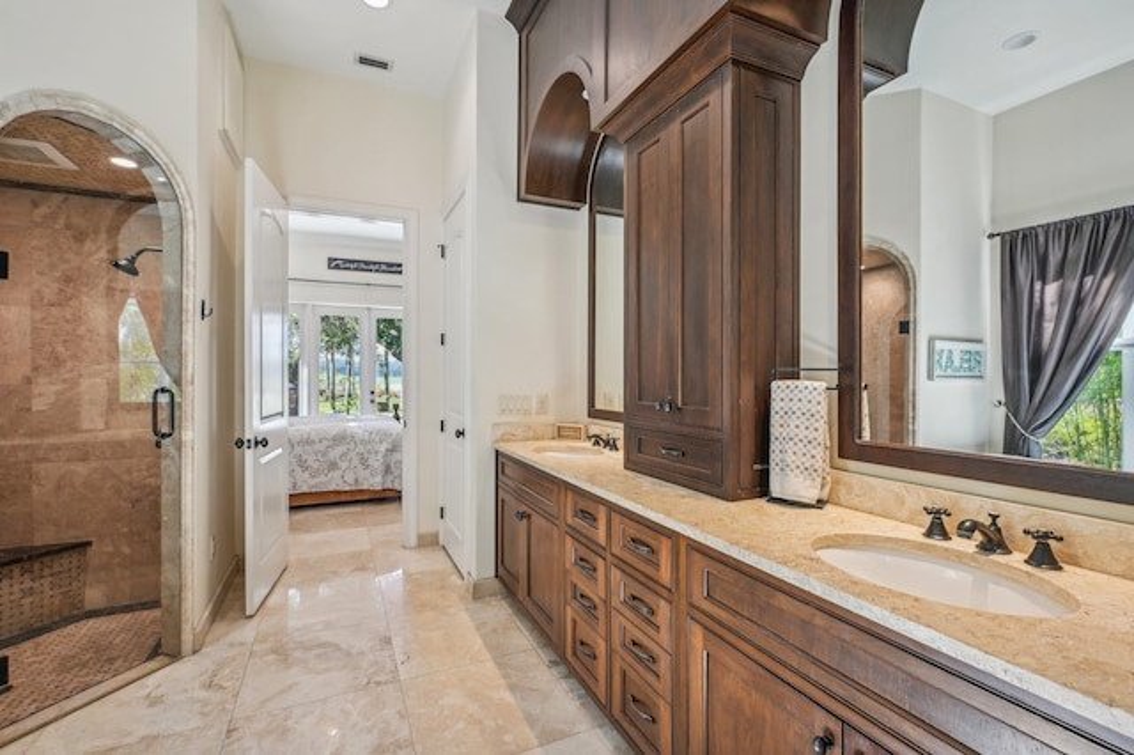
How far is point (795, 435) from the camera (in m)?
1.536
